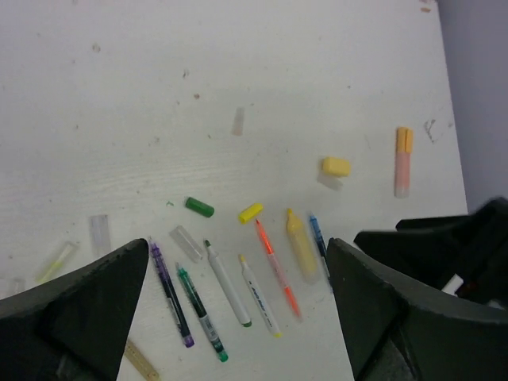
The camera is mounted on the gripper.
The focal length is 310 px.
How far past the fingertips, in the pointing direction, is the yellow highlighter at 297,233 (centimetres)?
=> 14.4cm
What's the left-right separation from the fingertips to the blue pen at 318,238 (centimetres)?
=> right: 9.0cm
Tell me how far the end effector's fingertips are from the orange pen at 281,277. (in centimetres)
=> 25.1cm
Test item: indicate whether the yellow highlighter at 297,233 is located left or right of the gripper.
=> right
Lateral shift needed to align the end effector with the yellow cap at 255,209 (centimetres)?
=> right: 0.5cm
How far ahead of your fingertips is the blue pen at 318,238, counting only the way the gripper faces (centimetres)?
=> 15.1cm
